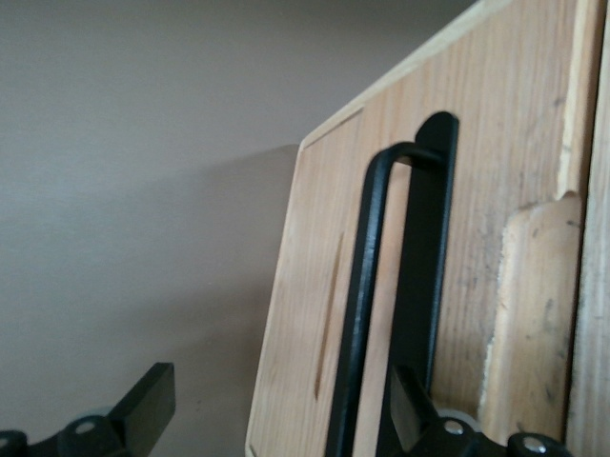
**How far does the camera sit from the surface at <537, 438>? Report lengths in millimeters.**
The depth is 94 millimeters.

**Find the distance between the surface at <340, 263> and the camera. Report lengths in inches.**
Approximately 10.6 inches.

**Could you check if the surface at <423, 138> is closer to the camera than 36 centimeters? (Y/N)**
Y

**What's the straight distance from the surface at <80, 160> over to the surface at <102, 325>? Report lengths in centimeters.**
Approximately 15.4 centimeters.

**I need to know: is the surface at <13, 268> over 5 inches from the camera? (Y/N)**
Y

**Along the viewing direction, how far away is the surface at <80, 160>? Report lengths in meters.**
0.339 meters or so.

